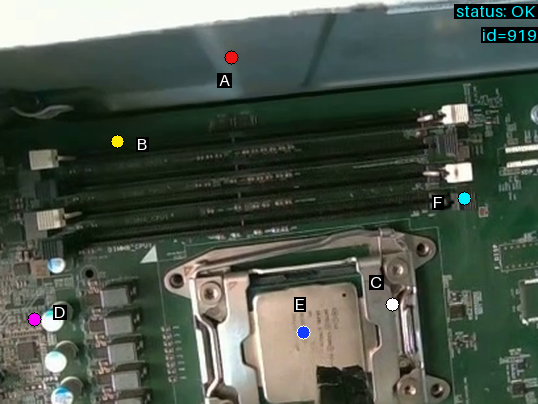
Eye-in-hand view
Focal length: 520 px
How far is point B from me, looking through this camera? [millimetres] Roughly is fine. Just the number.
197

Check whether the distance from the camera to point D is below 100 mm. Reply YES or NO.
NO

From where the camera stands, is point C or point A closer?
point A

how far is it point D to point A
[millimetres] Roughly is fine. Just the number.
134

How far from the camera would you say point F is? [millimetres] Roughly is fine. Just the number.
179

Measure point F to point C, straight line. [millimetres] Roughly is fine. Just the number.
49

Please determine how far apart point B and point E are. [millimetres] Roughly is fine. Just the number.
98

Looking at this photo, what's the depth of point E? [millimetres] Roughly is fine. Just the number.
193

